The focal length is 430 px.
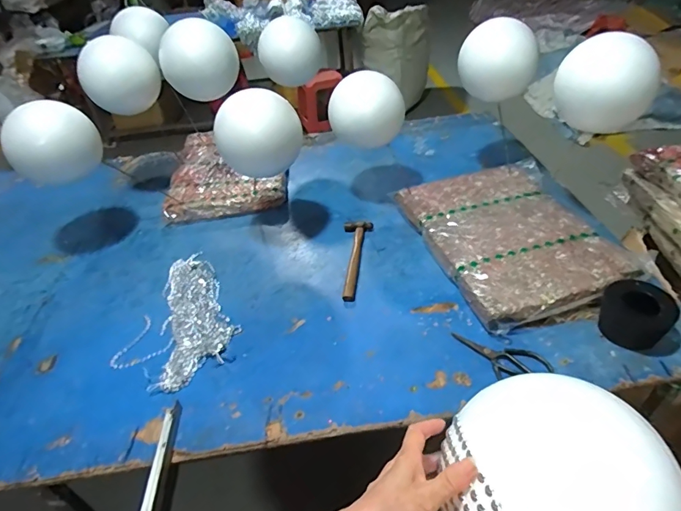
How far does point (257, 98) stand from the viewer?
947 millimetres

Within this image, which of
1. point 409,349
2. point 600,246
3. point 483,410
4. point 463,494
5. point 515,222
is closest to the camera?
point 463,494

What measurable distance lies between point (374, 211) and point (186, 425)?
28.02 inches

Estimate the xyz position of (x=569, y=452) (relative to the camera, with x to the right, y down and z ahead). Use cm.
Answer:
(18.9, 16.2, 34.9)

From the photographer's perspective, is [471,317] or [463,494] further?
[471,317]

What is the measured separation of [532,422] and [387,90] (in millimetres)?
898

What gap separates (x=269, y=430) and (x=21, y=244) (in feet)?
3.59

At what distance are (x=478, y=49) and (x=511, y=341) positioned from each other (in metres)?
0.75

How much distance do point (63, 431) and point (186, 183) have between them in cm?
80.1

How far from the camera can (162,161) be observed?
1.64 m

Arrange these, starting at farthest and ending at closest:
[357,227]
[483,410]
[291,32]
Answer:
[291,32] → [357,227] → [483,410]

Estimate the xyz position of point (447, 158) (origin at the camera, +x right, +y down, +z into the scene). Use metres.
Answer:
(0.367, -0.333, 1.456)

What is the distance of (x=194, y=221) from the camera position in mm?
1278

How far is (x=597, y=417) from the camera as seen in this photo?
35.4 cm

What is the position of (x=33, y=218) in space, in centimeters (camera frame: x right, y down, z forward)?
(-97.1, -11.7, 139.6)

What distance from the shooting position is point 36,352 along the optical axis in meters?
0.98

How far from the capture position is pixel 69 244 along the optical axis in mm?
1286

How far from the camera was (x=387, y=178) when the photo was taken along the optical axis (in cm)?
131.8

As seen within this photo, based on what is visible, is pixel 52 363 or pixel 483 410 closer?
pixel 483 410

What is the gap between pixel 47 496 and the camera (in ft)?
2.85

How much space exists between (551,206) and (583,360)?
17.49 inches

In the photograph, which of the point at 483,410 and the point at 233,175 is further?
the point at 233,175

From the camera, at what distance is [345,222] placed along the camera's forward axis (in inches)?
45.98
